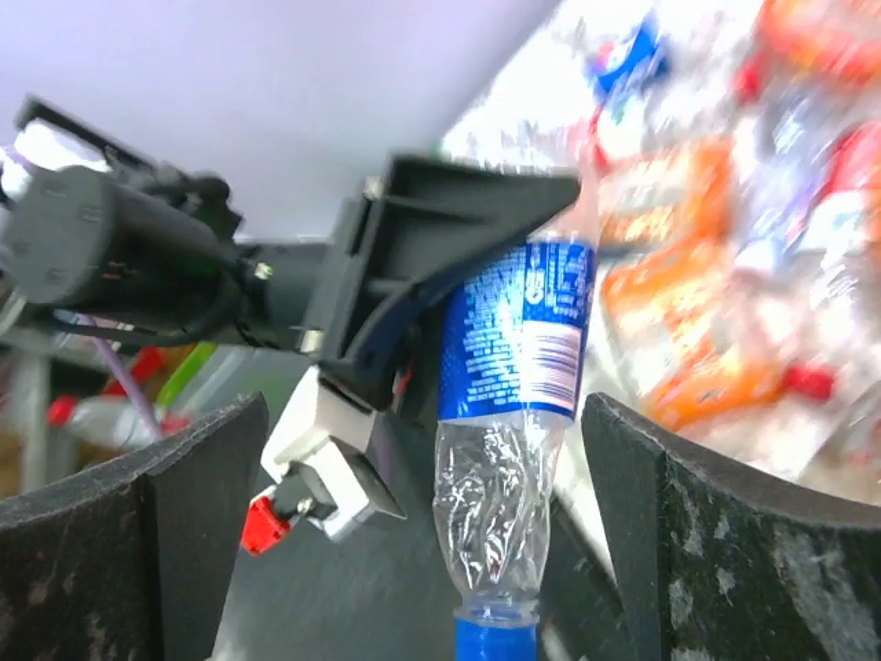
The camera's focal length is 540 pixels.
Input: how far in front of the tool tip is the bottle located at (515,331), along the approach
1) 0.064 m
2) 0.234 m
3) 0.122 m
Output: 1)
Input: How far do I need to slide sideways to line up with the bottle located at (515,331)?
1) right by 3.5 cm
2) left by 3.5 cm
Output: 1)
